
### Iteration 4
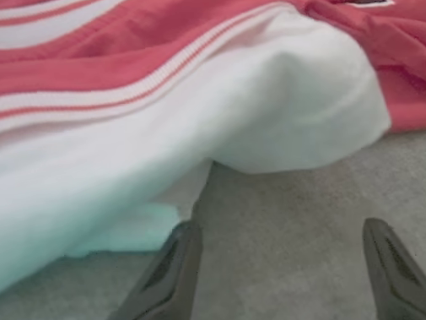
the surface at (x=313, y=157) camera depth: 4.4 in
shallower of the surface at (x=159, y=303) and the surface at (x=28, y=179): the surface at (x=159, y=303)
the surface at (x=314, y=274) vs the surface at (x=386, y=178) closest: the surface at (x=314, y=274)

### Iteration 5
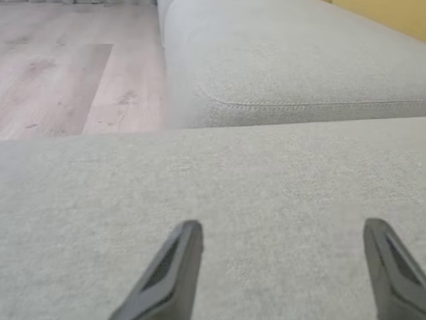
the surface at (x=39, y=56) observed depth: 79.2 in
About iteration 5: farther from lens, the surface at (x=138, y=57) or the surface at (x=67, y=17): the surface at (x=67, y=17)
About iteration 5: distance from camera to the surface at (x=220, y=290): 7.4 in
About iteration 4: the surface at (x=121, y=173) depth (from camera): 3.8 in
